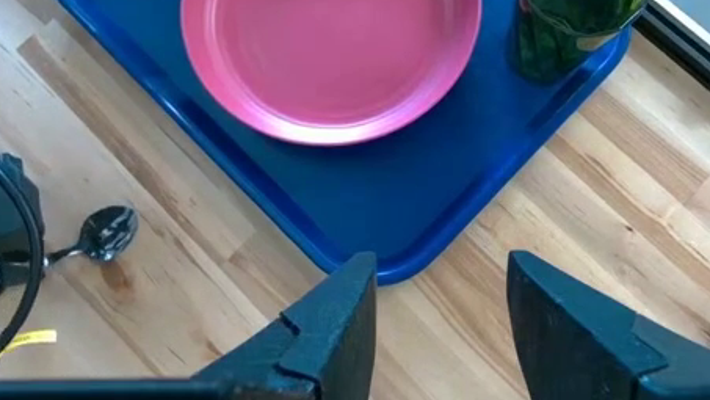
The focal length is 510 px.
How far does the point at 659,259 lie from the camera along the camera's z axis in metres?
0.404

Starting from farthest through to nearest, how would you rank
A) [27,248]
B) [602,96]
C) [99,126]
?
[99,126], [602,96], [27,248]

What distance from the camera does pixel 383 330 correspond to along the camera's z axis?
1.372ft

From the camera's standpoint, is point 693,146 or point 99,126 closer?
point 693,146

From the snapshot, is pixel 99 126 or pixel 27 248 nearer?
pixel 27 248

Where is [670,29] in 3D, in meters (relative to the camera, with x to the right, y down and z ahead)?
(0.276, -0.150, 0.417)

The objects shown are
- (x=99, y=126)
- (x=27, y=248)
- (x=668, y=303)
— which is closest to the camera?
(x=27, y=248)

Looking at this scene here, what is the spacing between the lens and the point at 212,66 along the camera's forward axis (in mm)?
434

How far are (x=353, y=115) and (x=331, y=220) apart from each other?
0.297 feet

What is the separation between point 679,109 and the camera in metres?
0.420

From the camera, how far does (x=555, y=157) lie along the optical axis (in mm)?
425

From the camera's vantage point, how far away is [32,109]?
0.476 meters

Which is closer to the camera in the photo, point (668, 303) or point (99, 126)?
point (668, 303)

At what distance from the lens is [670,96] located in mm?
423

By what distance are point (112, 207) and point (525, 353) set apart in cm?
41.7

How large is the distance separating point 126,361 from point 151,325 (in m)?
0.034

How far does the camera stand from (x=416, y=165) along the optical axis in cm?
43.4

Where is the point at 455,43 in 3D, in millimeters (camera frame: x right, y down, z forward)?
(86, -133, 422)

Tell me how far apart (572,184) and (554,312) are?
37.6cm

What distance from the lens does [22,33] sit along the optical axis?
0.489m

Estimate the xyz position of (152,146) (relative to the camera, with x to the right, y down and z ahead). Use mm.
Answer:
(-175, -47, 461)

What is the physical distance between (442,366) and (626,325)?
1.183ft

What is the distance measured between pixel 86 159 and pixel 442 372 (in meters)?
0.355
